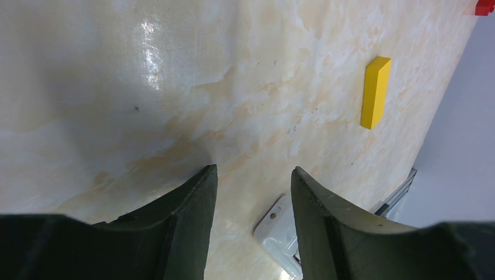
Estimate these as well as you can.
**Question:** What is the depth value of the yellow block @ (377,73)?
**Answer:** Looks like 239 mm.

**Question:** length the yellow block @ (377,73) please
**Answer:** Around 77 mm, longest side.

